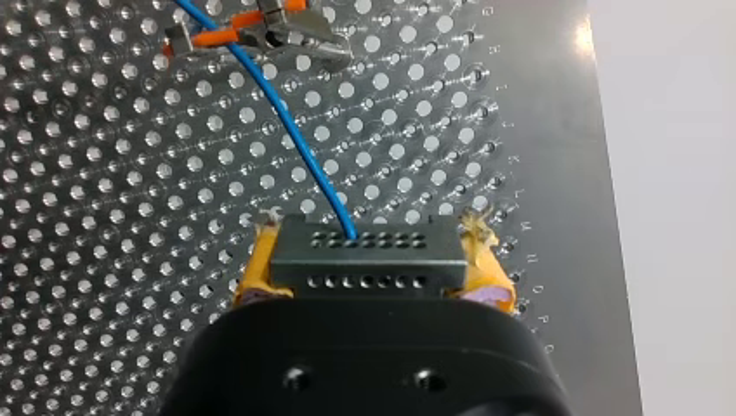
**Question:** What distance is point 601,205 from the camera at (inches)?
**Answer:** Roughly 13.0 in.

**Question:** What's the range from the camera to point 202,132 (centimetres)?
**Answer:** Roughly 33.9 cm.

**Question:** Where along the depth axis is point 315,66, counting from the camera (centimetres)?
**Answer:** Roughly 32.2 cm.

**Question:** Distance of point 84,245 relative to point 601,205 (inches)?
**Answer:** Roughly 13.7 in.

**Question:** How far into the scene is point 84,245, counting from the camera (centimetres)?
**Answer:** Roughly 36.8 cm.

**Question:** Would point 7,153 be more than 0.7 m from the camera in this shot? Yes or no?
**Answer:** No.

